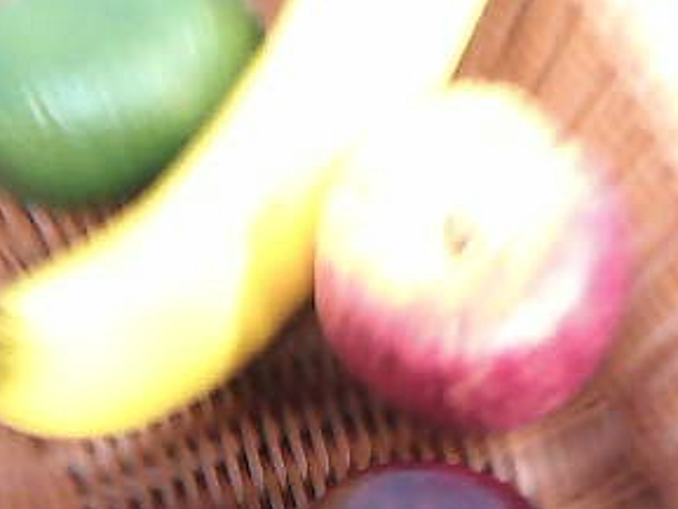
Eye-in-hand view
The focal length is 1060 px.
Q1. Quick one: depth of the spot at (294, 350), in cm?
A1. 28.1 cm.

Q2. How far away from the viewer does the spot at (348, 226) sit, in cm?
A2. 22.5 cm.

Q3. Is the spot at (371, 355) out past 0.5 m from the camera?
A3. No.

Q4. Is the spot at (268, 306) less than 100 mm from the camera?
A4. No.

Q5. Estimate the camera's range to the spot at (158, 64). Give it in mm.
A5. 269 mm.

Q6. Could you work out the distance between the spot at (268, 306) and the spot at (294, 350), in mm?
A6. 32 mm.

